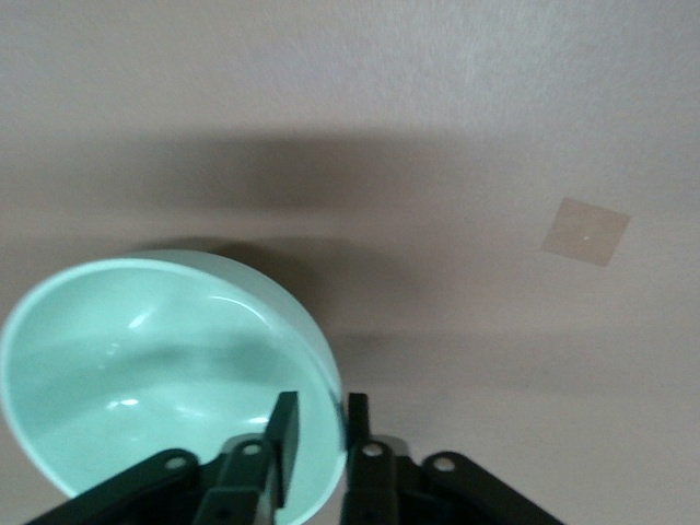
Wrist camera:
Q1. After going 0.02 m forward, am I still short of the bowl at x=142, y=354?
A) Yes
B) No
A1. A

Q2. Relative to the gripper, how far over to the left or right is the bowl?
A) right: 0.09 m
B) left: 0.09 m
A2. B

